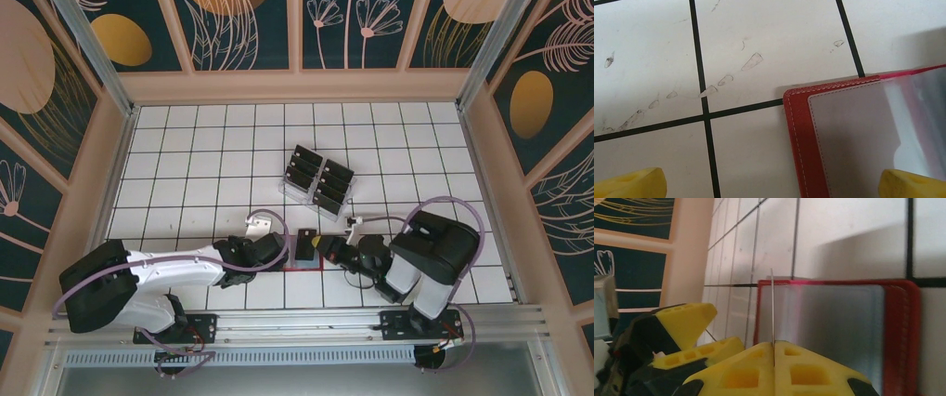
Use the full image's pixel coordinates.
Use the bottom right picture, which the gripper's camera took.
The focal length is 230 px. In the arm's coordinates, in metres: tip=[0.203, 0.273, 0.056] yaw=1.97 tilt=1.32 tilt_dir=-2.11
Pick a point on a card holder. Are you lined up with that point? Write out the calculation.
Card holder: pixel (834, 325)
Spot straight below the gripper: (861, 356)
Offset right in the picture ≈ -0.015 m
Offset up in the picture ≈ 0.017 m
Picture right, in the arm's axes = (cos(yaw), sin(yaw)) = (cos(1.97), sin(1.97)) = (-0.389, 0.921)
Picture up, in the arm's axes = (-sin(yaw), cos(yaw)) = (-0.921, -0.389)
Move = offset right * picture right + offset up * picture up = -0.015 * (-0.389, 0.921) + 0.017 * (-0.921, -0.389) = (-0.010, -0.020) m
Target = tip + move = (0.203, 0.273) + (-0.010, -0.020) = (0.193, 0.253) m
Length of the move = sqrt((-0.010)^2 + (-0.020)^2) = 0.022 m
Lined up (within 0.02 m)? 0.022 >= 0.02, so no
